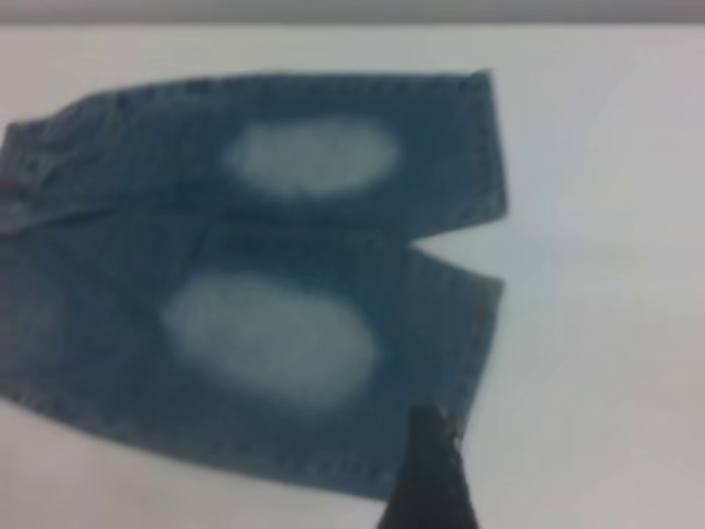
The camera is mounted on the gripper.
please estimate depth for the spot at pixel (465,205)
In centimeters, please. 59.7 cm.
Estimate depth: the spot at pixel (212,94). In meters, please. 0.720 m.
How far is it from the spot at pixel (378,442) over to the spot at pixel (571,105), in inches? 14.6 in.
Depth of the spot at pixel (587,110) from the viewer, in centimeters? 63.4 cm.
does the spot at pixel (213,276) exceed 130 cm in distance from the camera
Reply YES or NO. NO.
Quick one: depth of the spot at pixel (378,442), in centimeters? 49.1 cm.
